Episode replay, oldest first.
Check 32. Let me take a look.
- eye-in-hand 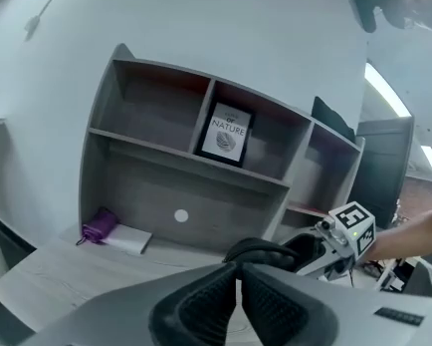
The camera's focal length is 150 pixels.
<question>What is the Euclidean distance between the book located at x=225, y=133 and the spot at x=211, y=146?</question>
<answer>63 millimetres</answer>
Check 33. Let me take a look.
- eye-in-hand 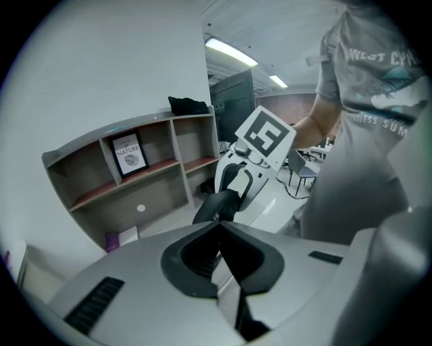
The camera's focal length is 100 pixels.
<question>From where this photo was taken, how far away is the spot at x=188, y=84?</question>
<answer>505 millimetres</answer>
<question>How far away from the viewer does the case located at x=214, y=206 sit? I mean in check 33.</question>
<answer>185 millimetres</answer>
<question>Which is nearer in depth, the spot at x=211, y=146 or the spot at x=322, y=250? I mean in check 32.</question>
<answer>the spot at x=322, y=250</answer>
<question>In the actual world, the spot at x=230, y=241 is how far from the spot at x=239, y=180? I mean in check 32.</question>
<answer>244 millimetres</answer>
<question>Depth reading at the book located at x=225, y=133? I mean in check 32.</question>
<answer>478 millimetres</answer>
